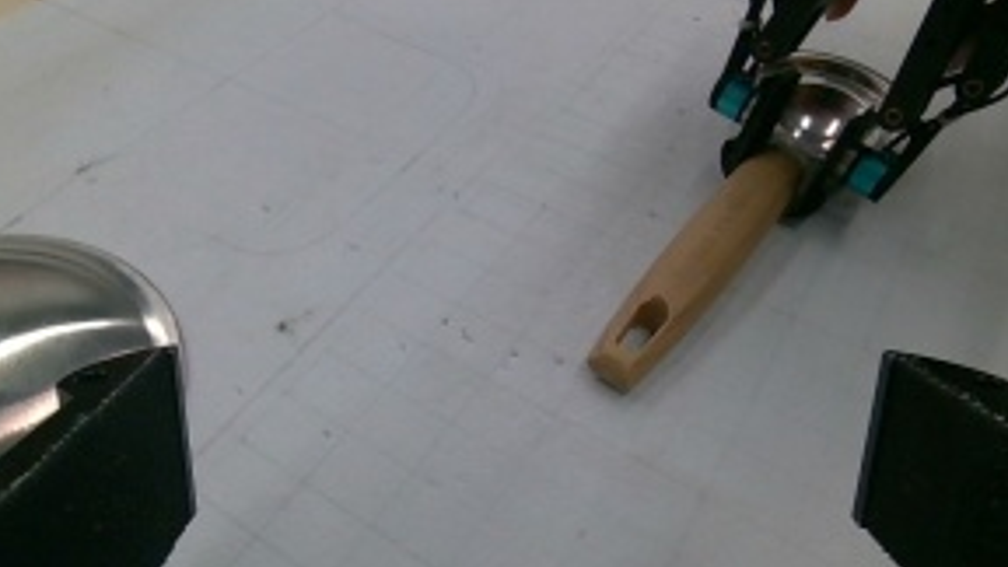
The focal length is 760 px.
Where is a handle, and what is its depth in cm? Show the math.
Position in the image: (719, 239)
Endpoints: (671, 246), (723, 287)
Size in the image = √((723 − 671)² + (287 − 246)²) = 66 px
Real size ≈ 2.1 cm
Depth = focal length × real size ÷ size in the image = 760 × 2.1 ÷ 66 = 24.2 cm
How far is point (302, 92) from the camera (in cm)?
33.2
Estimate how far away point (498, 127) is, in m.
0.32
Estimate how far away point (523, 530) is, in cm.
20.5
